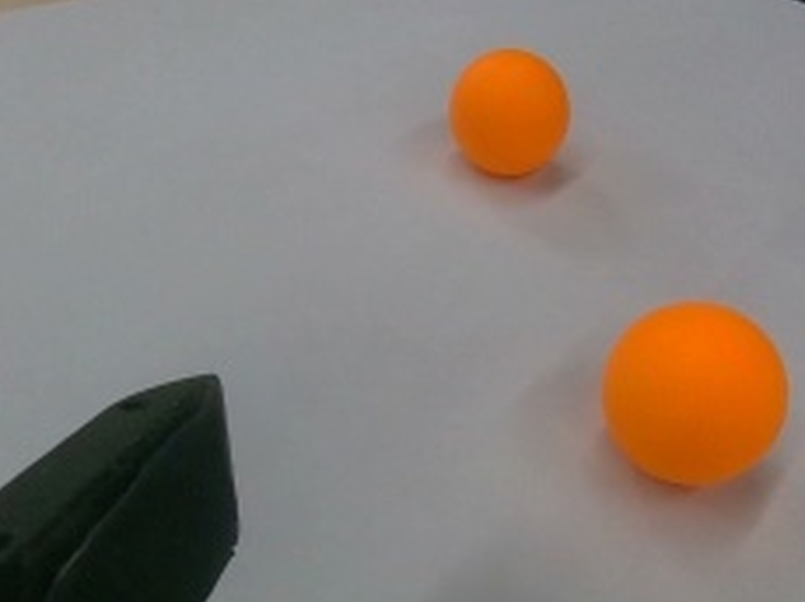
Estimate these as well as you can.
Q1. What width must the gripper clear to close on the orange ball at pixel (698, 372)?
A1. Roughly 3.7 centimeters

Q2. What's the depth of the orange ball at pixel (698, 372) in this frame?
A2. Roughly 15.1 centimeters

